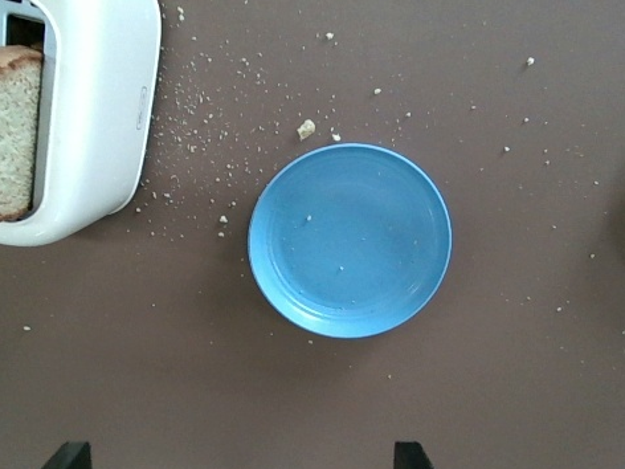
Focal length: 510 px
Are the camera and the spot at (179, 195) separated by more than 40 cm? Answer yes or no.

Yes

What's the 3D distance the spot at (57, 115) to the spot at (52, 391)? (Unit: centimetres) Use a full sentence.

In the real scene, the spot at (57, 115) and the spot at (52, 391) are separated by 37.7 cm, point to point.

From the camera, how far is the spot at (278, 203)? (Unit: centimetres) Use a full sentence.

Seen from the camera, the spot at (278, 203) lies at a depth of 50.5 cm.

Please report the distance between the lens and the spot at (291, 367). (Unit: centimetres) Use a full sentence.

Along the camera's viewing axis, the spot at (291, 367) is 56.7 cm out.

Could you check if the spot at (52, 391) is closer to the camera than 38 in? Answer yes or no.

Yes

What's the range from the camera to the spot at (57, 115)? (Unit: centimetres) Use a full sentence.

The spot at (57, 115) lies at roughly 33.5 cm from the camera.

